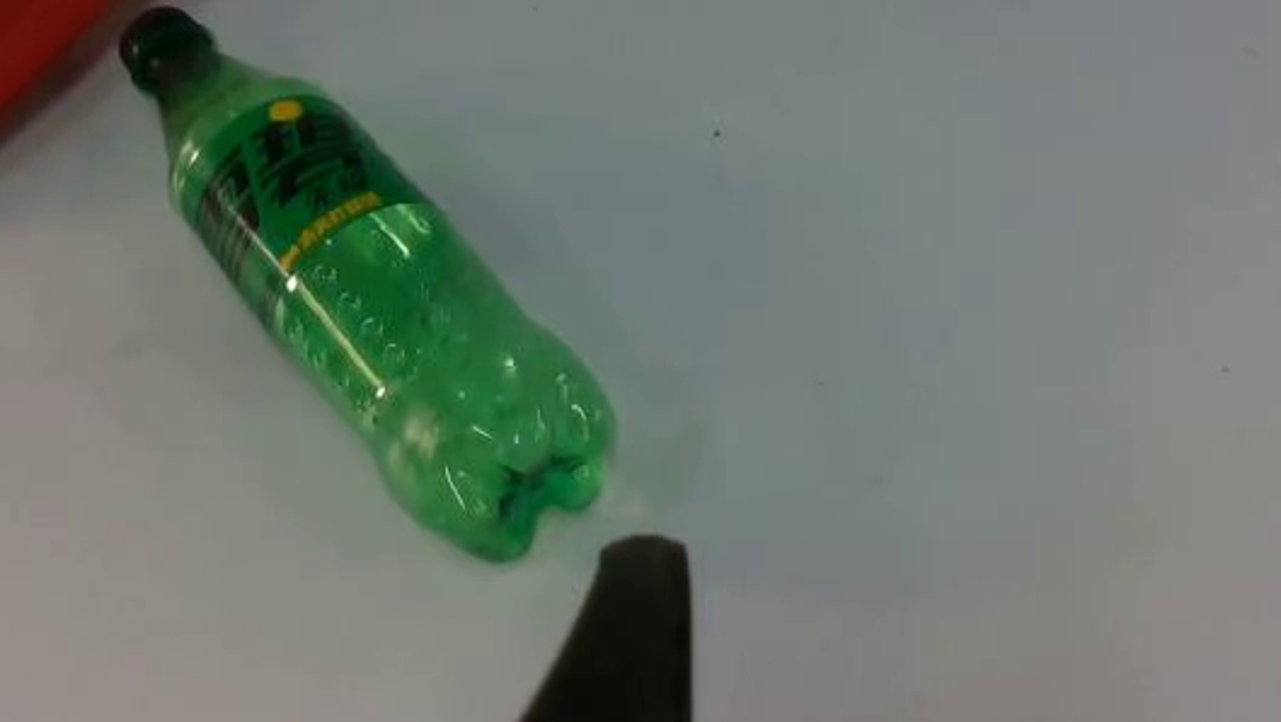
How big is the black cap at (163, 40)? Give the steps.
Physical size: about 2.9 cm
Edges: (126, 67), (193, 20)
Size in pixels = sqrt((193 - 126)^2 + (67 - 20)^2) = 82 px
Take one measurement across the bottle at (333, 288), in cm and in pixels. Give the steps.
Physical size: about 6.1 cm
Edges: (277, 340), (427, 202)
Size in pixels = sqrt((427 - 277)^2 + (340 - 202)^2) = 204 px
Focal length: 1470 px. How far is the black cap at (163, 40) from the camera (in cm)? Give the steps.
Distance from the camera = focal length * physical size / size in pixels = 1470 * 2.9 / 82 = 52.0 cm
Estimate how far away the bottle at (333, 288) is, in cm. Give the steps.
Distance from the camera = focal length * physical size / size in pixels = 1470 * 6.1 / 204 = 44.0 cm
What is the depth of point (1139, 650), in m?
0.402
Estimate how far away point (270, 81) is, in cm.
48.7
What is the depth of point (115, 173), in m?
0.532
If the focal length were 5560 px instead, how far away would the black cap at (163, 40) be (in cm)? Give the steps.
Distance from the camera = focal length * physical size / size in pixels = 5560 * 2.9 / 82 = 196.6 cm
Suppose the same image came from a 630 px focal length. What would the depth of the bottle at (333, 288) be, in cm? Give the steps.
Distance from the camera = focal length * physical size / size in pixels = 630 * 6.1 / 204 = 18.8 cm
